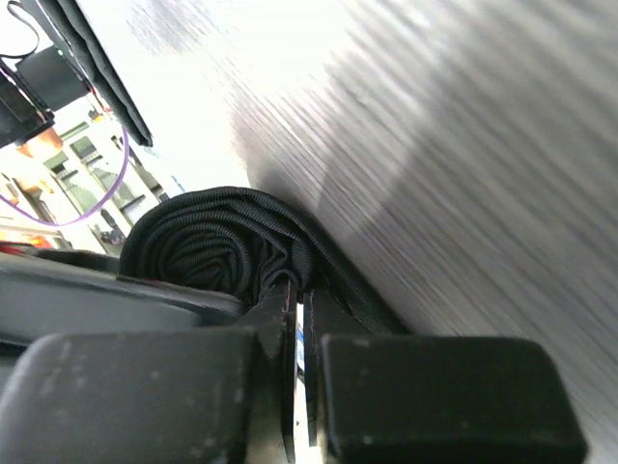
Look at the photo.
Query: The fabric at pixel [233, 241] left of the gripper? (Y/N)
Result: Y.
